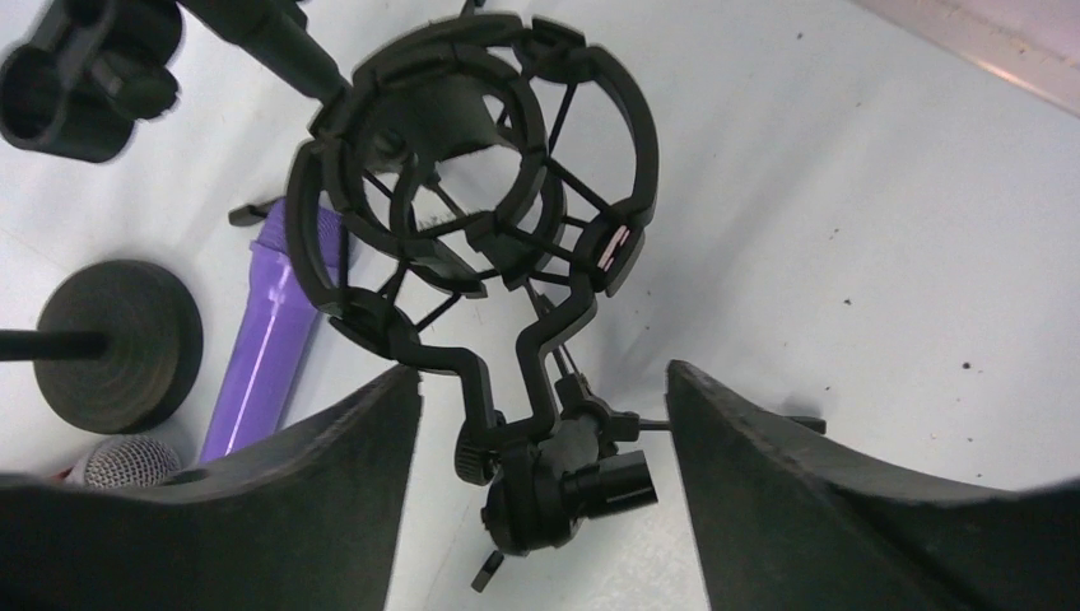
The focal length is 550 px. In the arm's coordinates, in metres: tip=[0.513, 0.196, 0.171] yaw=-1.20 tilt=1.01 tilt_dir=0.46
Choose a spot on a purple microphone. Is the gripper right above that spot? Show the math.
Purple microphone: at (279, 315)
Spot straight below the gripper: (542, 370)
Offset right in the picture ≈ -0.162 m
Offset up in the picture ≈ 0.031 m
Picture right, in the arm's axes = (cos(yaw), sin(yaw)) = (cos(-1.20), sin(-1.20)) = (0.362, -0.932)
Picture up, in the arm's axes = (-sin(yaw), cos(yaw)) = (0.932, 0.362)
Move = offset right · picture right + offset up · picture up = -0.162 · (0.362, -0.932) + 0.031 · (0.932, 0.362) = (-0.030, 0.162) m
Target = tip + move = (0.513, 0.196) + (-0.030, 0.162) = (0.483, 0.358) m
Distance to move = √((-0.030)² + 0.162²) = 0.165 m
Lined up (within 0.02 m)? 0.165 ≥ 0.02, so no
